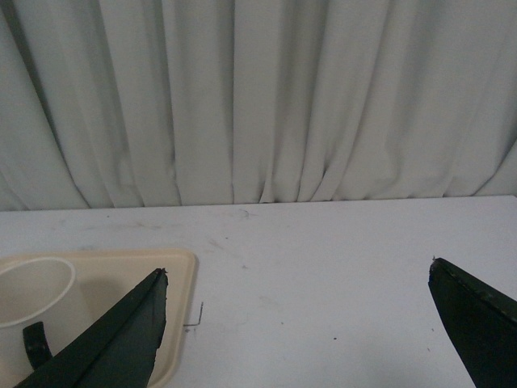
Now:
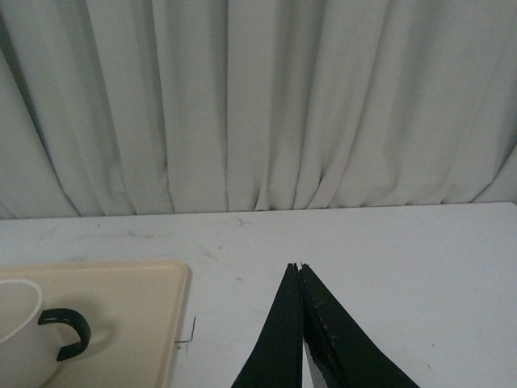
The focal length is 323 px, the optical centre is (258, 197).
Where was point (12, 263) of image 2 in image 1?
[26, 252]
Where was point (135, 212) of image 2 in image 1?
[143, 204]
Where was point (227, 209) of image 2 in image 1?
[232, 201]
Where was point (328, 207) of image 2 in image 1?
[331, 199]
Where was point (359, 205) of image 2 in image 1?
[362, 198]
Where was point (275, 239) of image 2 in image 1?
[280, 230]
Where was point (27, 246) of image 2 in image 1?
[39, 236]
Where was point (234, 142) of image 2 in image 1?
[240, 135]
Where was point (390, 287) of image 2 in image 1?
[392, 275]
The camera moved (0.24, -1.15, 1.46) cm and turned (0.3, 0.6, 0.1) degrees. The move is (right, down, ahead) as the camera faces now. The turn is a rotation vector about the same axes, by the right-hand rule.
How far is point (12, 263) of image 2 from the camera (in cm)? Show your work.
In image 1: (26, 252)
Lens distortion: small
With the camera's turn undone = (26, 252) rotated by (-0.3, -0.6, -0.1) degrees = (21, 255)
Parallax in x = 21 - 12 = 9 px, too small to triangulate
Depth ~ 50.5 cm
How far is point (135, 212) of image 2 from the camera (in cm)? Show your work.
In image 1: (143, 204)
Lens distortion: small
With the camera's turn undone = (143, 204) rotated by (-0.3, -0.6, -0.1) degrees = (139, 206)
Parallax in y = 206 - 212 = -6 px, too small to triangulate
Depth ~ 61.8 cm
